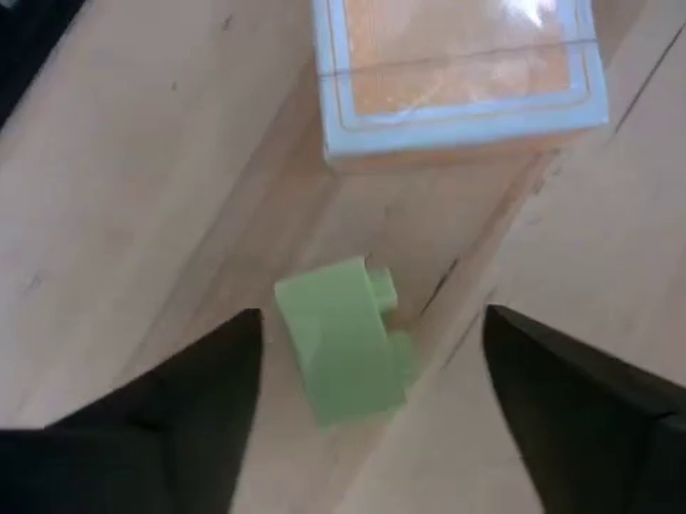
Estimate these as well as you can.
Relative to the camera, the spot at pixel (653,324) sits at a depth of 12 cm.
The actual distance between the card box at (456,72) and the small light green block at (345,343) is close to 7 cm.
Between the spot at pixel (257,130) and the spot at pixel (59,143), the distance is 6 cm.
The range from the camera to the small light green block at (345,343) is 10 cm.
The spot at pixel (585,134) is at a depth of 12 cm.
